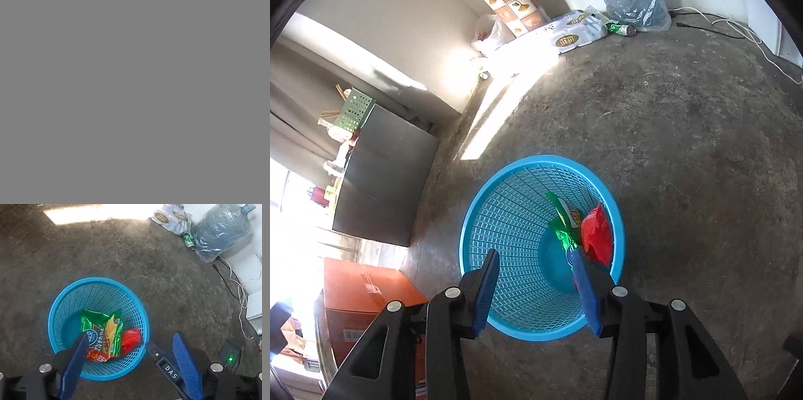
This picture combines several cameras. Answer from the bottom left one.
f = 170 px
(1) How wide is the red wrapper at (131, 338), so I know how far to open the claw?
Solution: 51 millimetres
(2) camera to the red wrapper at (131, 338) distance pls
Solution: 441 millimetres
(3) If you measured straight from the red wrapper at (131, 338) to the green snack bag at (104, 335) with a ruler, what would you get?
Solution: 111 millimetres
